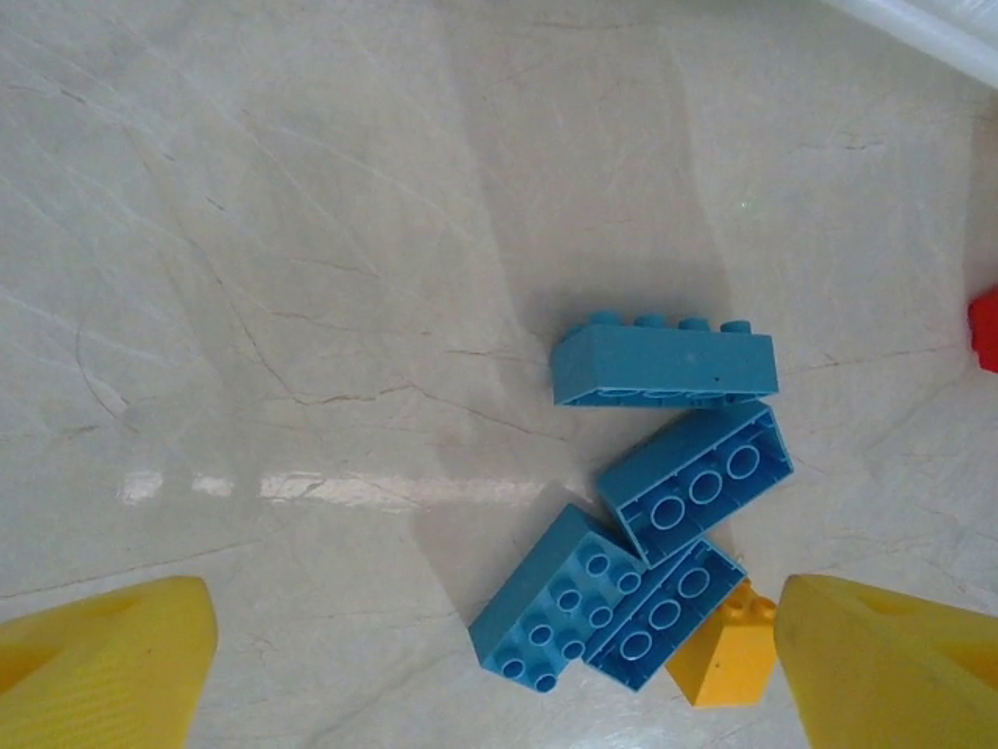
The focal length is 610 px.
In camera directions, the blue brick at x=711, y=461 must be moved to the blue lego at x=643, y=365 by 0.034 metres to the left, 0.033 metres up and 0.037 metres back.
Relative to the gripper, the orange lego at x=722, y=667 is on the right.
